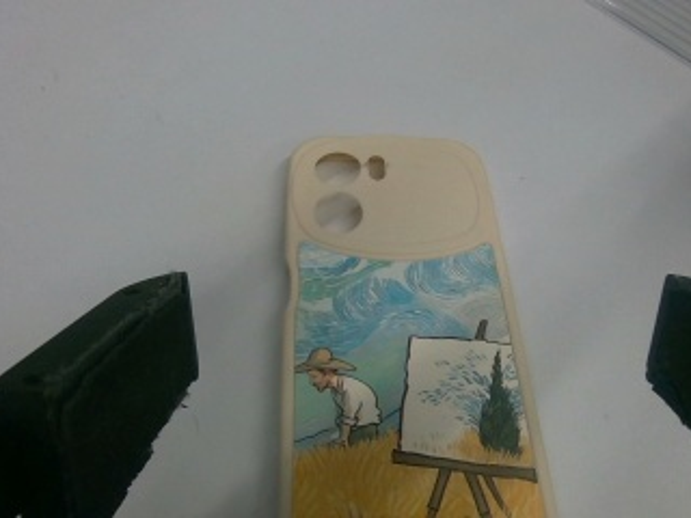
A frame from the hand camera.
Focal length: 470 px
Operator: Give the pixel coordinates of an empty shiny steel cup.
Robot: not in the image
Operator: Give the pixel coordinates of a phone case.
Robot: (x=409, y=357)
